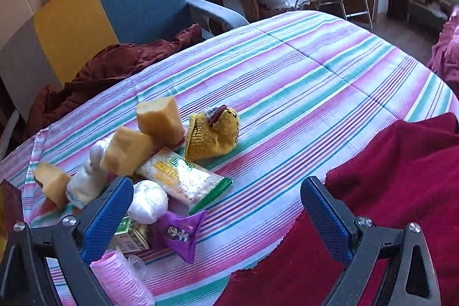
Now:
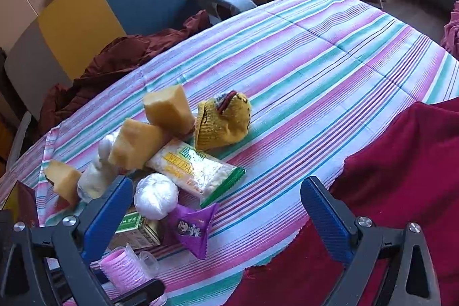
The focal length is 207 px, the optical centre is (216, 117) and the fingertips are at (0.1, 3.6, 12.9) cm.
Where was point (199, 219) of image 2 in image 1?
[188, 225]
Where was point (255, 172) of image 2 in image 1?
[241, 182]
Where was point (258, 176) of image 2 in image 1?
[244, 186]
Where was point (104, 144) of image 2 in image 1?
[95, 150]
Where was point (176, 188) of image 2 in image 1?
[165, 195]
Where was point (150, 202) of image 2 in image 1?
[141, 207]
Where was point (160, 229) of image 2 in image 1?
[150, 234]
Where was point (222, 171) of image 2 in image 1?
[210, 181]
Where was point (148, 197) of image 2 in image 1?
[139, 202]
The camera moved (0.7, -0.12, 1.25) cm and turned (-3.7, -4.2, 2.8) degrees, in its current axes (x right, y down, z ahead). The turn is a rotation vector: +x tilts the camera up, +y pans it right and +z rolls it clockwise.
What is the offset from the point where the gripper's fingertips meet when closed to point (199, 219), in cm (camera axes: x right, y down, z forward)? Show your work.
Match in image 1: (188, 225)
Lens distortion: too large to triangulate
Depth by eye ≈ 17.3 cm
Right of the camera ≈ -1.5 cm
Down from the camera ≈ 9.4 cm
From the fingertips = (right, down, depth) - fingertips = (-1.5, 9.4, 17.3) - (0.1, 3.6, 12.9) = (-1.6, 5.8, 4.4) cm
If I closed now, would that point be between the fingertips? no
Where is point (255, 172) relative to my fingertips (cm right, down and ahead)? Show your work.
Match in image 1: (241, 182)
Lens distortion: small
With the camera's turn undone = (241, 182) rotated by (3.7, 4.2, -2.8) degrees = (259, 167)
Disparity in y = 167 - 172 = -5 px, too small to triangulate
Depth by eye ≈ 21.7 cm
Right of the camera ≈ 4.3 cm
Down from the camera ≈ 6.0 cm
From the fingertips = (right, down, depth) - fingertips = (4.3, 6.0, 21.7) - (0.1, 3.6, 12.9) = (4.2, 2.4, 8.8) cm
If I closed now, would that point be between the fingertips? no
